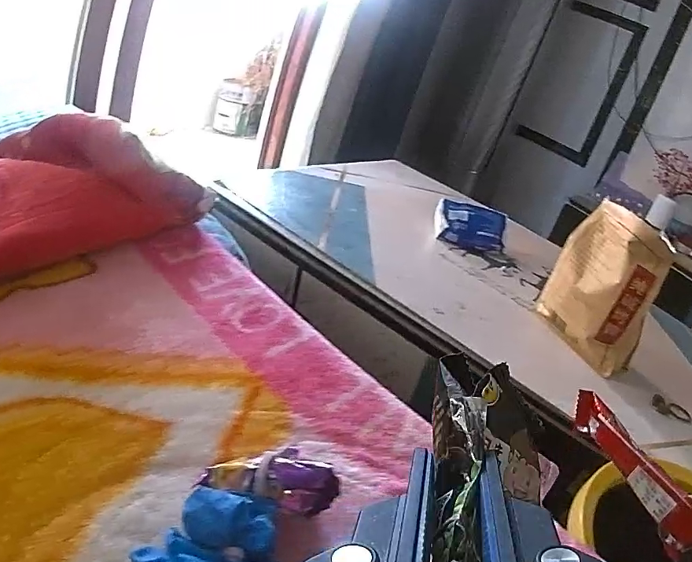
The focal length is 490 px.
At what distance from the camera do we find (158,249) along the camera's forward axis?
1.465 ft

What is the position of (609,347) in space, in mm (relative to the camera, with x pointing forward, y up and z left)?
(694, -102, -424)

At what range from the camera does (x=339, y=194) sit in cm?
111.0

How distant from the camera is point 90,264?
40.0cm

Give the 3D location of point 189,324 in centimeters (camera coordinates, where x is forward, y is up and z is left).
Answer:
(36.6, -3.0, 12.4)

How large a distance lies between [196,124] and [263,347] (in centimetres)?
281.6

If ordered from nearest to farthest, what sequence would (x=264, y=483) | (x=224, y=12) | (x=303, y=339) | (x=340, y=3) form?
(x=264, y=483)
(x=303, y=339)
(x=340, y=3)
(x=224, y=12)

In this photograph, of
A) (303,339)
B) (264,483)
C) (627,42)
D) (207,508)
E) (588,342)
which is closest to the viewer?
(207,508)

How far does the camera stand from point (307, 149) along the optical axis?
1.837 metres

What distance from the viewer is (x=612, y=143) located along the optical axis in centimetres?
200.8

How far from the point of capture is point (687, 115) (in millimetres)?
1710

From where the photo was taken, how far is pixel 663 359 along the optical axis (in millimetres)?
814

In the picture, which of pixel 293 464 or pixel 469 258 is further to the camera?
pixel 469 258

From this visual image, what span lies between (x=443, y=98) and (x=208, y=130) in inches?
60.07

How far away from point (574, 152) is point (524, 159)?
261 mm

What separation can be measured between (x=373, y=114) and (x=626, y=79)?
3.982 feet

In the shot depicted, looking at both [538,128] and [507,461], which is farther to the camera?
[538,128]

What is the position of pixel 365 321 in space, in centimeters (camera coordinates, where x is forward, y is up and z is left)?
(80.4, -6.6, -3.2)

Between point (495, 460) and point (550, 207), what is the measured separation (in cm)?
241.7

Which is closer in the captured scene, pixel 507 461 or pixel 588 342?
pixel 507 461

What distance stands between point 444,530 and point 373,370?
2.403 ft

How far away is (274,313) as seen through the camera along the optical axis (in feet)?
1.325

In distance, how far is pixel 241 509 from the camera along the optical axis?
0.693 feet
